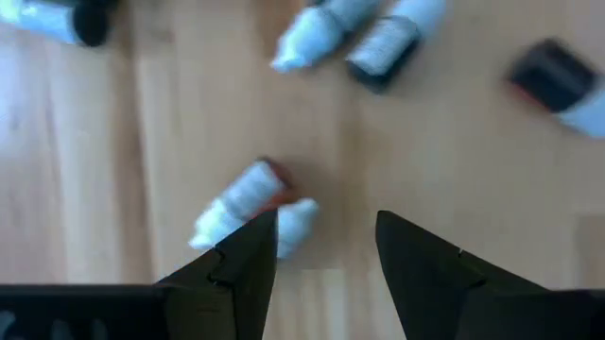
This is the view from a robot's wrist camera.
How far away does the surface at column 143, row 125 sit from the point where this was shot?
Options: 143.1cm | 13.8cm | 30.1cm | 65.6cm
13.8cm
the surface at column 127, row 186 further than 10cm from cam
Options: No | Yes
Yes
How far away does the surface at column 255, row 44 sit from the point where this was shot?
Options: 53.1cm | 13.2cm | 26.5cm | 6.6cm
13.2cm
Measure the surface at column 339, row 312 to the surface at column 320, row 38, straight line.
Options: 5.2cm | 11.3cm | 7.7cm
11.3cm
